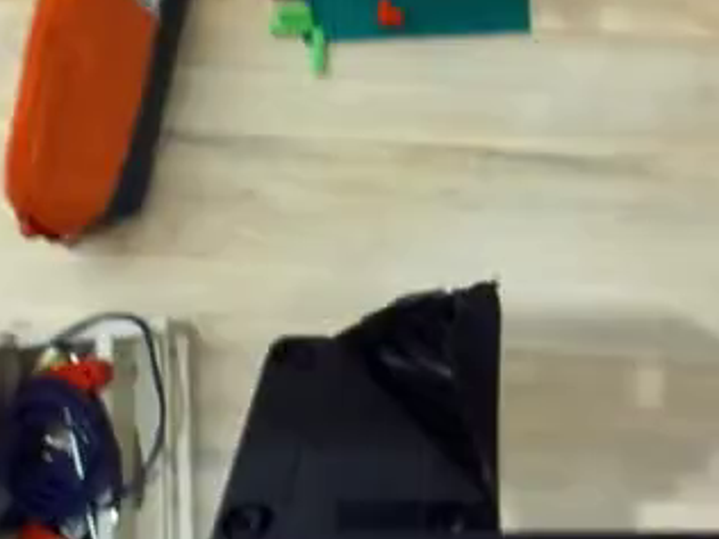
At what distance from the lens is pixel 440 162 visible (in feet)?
1.859

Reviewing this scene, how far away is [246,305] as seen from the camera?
577 millimetres

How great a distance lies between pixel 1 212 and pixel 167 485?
0.738ft

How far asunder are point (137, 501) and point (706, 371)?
0.373 m

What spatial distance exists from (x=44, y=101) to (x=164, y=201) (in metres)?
0.107

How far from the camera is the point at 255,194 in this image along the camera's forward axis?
1.930 feet

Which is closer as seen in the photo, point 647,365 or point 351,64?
point 647,365

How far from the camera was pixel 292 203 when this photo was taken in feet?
1.910

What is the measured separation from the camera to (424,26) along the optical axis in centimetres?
58.1

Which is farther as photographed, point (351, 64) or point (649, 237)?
point (351, 64)

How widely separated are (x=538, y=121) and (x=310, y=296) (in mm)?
196

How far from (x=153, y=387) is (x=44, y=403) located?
0.211ft

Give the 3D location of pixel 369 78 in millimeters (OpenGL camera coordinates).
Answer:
(8, 135, -586)

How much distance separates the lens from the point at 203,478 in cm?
56.6

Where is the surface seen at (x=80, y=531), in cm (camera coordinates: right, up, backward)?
(-16.4, -15.7, -53.9)

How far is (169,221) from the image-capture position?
597 mm

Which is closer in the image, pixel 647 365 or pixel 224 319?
pixel 647 365

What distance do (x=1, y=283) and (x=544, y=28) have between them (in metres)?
0.413

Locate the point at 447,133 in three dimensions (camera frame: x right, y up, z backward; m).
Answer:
(0.061, 0.095, -0.569)

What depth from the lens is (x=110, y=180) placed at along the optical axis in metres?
0.570

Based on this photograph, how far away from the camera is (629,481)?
20.17 inches
